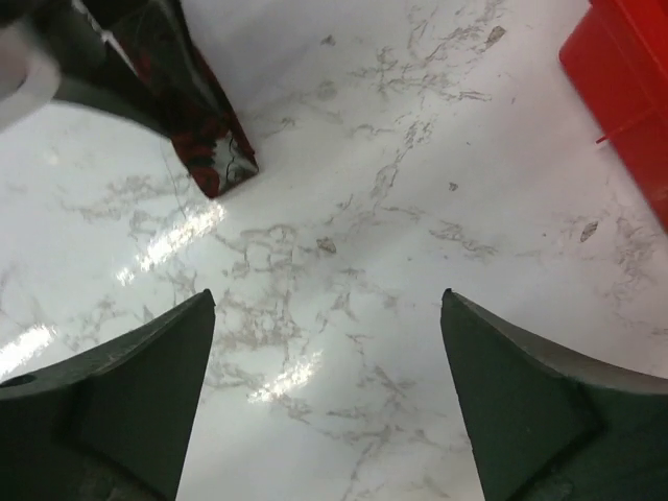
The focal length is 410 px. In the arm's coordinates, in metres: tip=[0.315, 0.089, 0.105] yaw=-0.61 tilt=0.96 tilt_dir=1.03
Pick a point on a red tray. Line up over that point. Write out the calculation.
Red tray: pixel (613, 56)
Where the gripper would land: (344, 301)
Error right in the picture ≈ 0.133 m
Error up in the picture ≈ 0.116 m
Picture right, in the arm's axes = (cos(yaw), sin(yaw)) = (cos(-0.61), sin(-0.61)) = (0.820, -0.573)
Picture up, in the arm's axes = (-sin(yaw), cos(yaw)) = (0.573, 0.820)
Move = error right × picture right + error up × picture up = 0.133 × (0.820, -0.573) + 0.116 × (0.573, 0.820) = (0.176, 0.019) m
New position = tip + move = (0.315, 0.089) + (0.176, 0.019) = (0.491, 0.108) m
Distance to move = √(0.176² + 0.019²) = 0.177 m
Lined up before the move (within 0.02 m)? 0.177 ≥ 0.02, so no
